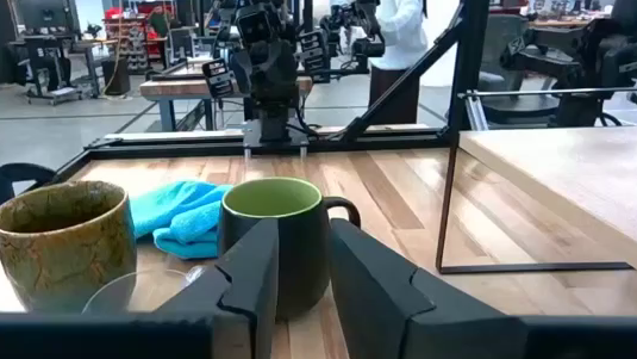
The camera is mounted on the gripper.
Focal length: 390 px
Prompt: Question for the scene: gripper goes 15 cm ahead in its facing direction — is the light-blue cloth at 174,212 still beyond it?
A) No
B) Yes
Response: B)

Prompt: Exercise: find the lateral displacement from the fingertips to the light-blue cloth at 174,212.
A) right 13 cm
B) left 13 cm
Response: B)

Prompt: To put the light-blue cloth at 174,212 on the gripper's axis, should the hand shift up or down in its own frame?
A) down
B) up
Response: A)

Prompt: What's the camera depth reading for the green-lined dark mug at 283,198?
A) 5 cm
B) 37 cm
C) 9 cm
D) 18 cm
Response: B)

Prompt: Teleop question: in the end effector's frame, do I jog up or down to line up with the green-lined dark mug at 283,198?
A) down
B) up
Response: A)

